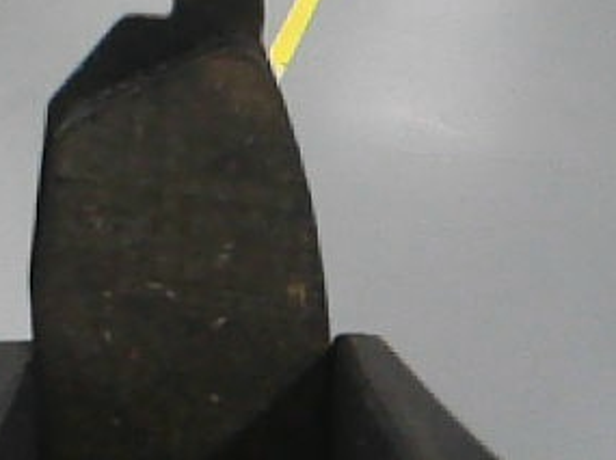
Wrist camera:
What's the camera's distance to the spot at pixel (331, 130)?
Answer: 2123mm
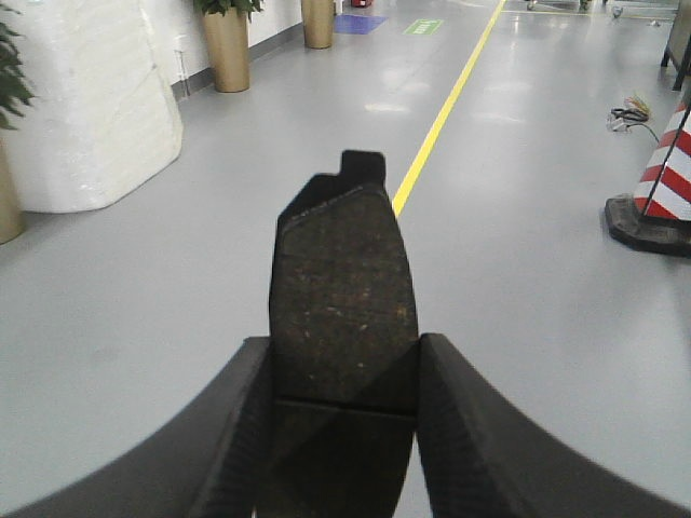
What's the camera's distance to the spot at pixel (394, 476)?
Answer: 128mm
